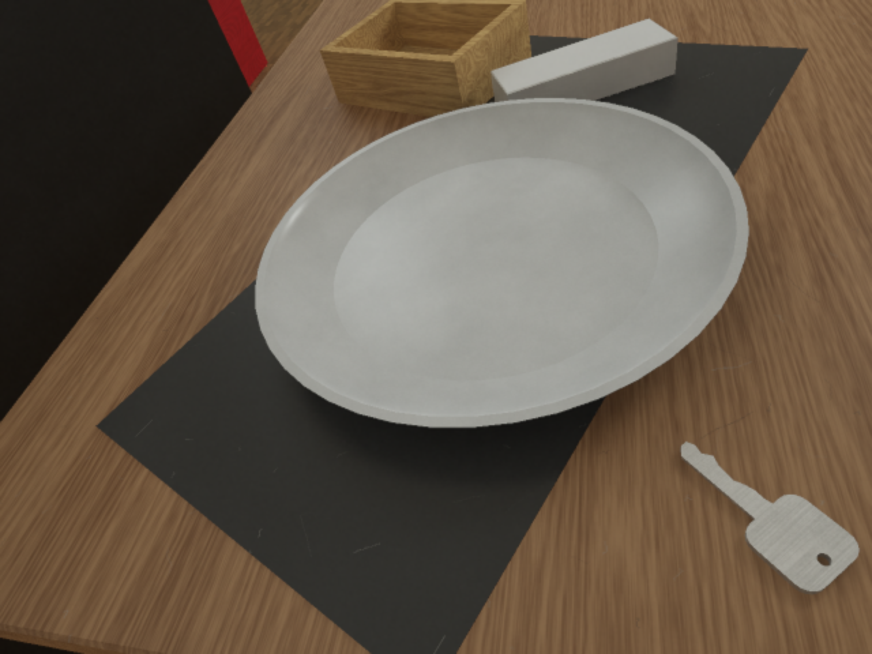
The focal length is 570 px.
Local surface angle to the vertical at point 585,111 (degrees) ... 45 degrees
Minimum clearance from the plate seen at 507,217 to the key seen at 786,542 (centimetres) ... 3.0 cm
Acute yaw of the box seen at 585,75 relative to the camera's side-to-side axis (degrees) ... 13 degrees
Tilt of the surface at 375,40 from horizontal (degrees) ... 90 degrees
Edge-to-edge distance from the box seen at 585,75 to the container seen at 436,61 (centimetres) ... 0.9 cm
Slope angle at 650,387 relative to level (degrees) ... 0 degrees
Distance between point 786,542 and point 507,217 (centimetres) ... 20.3 cm
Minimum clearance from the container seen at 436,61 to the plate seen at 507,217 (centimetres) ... 2.8 cm
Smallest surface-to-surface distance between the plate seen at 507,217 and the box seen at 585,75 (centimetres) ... 0.8 cm
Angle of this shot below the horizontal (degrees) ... 46 degrees
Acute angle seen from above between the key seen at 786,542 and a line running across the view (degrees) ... 57 degrees
